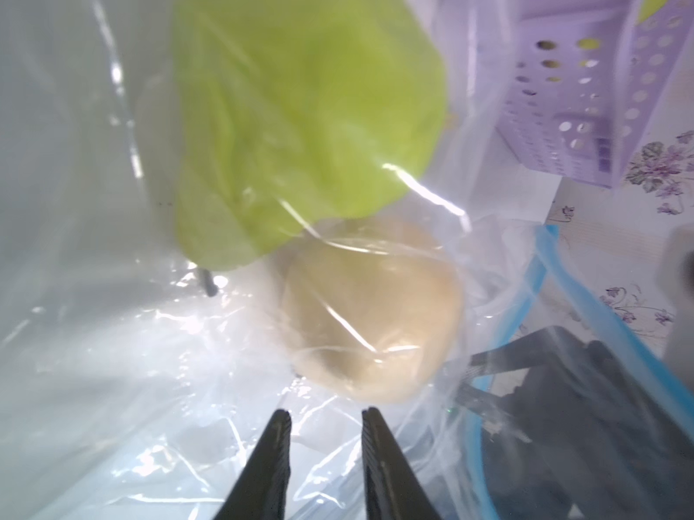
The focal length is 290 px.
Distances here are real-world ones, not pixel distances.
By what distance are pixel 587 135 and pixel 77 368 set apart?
269 mm

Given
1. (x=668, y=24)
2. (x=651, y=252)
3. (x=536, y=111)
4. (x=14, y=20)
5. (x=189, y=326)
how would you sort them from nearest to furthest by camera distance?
1. (x=14, y=20)
2. (x=189, y=326)
3. (x=536, y=111)
4. (x=668, y=24)
5. (x=651, y=252)

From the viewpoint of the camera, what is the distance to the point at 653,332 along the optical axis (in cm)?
51.2

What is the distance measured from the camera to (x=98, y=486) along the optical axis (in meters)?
0.111

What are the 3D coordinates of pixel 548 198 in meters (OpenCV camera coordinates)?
(0.307, -0.089, 0.470)

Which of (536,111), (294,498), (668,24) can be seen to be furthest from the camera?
(668,24)

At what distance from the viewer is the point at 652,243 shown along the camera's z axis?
1.633ft

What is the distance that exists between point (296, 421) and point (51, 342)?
13.9 cm

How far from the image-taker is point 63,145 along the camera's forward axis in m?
0.070

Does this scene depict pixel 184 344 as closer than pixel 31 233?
No

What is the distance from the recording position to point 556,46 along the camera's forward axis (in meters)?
0.127

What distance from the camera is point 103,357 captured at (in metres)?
0.096

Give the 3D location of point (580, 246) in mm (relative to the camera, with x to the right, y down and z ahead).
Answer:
(420, -23, 558)

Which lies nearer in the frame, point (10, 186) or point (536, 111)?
point (10, 186)

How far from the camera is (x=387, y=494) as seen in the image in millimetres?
63

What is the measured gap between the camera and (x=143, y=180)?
0.085m

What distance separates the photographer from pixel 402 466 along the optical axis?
7.0 cm

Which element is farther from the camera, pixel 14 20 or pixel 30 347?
pixel 30 347

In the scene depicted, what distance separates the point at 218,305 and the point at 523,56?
0.577 ft

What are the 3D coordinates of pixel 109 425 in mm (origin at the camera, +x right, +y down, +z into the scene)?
(-90, 59, 106)

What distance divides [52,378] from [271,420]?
72 mm
